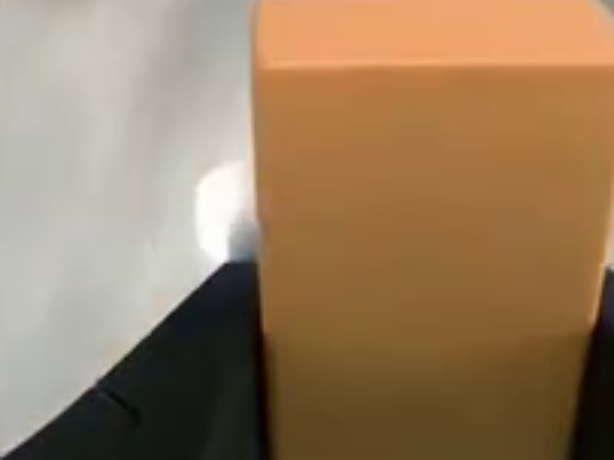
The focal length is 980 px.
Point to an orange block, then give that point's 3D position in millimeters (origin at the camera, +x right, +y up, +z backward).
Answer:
(440,279), at (11, -4, -83)

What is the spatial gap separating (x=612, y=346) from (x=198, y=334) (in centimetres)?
3.7

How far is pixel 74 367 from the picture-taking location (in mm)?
311

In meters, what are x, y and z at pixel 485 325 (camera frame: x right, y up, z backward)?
(0.016, -0.008, -0.086)

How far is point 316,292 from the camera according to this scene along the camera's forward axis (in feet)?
0.28

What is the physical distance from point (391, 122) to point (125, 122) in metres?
0.31

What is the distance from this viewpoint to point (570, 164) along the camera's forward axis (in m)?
0.08

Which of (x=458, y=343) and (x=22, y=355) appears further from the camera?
(x=22, y=355)

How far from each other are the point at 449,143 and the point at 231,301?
29mm

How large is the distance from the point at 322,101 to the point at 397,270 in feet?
0.06

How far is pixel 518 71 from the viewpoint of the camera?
73 millimetres

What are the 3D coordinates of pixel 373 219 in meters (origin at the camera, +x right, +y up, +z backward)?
(0.005, 0.001, -0.080)

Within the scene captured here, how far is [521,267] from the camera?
0.08 m

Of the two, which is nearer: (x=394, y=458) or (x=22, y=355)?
(x=394, y=458)

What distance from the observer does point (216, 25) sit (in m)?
0.41

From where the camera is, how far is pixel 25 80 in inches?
14.89

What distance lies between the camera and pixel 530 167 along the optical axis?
0.08 m

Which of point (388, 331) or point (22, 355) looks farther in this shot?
point (22, 355)
